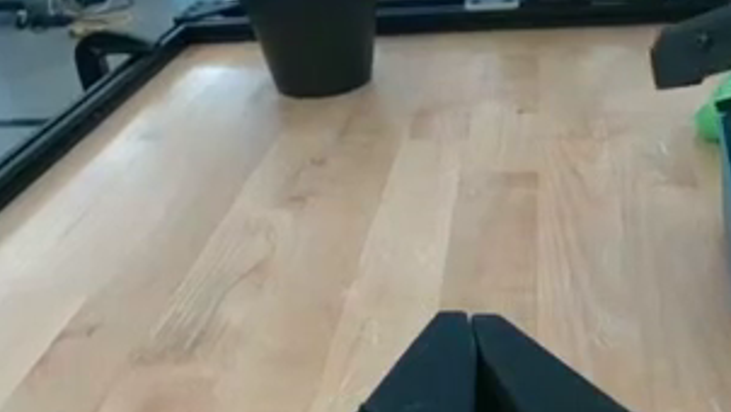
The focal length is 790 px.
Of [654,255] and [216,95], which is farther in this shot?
[216,95]

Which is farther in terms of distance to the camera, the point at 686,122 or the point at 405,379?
the point at 686,122

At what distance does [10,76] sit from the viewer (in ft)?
11.839

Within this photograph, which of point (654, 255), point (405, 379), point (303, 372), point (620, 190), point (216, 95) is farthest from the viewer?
point (216, 95)

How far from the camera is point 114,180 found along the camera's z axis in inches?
21.75

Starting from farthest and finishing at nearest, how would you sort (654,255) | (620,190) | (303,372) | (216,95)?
(216,95) → (620,190) → (654,255) → (303,372)

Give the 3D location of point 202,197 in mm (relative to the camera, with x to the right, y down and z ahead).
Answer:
(-105, -5, 515)

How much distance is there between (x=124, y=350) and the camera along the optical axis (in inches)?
15.16

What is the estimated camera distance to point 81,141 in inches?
24.46

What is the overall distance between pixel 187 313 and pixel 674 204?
274 millimetres

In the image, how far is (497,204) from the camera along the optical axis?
461mm

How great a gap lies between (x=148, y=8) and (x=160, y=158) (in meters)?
3.761

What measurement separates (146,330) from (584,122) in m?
0.327

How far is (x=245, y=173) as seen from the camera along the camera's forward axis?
0.540 metres

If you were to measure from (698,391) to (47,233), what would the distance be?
15.17 inches

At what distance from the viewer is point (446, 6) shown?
2.546ft

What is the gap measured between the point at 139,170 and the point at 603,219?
320 mm

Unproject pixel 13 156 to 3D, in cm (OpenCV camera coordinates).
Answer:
(-25.1, -3.5, 57.2)

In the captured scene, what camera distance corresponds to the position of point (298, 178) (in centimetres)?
52.3

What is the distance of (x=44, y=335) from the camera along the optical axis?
40.3cm

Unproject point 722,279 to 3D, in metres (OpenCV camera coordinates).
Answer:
(0.175, 0.036, 0.373)

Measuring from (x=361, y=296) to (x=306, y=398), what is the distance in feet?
0.243

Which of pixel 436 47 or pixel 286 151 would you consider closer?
pixel 286 151
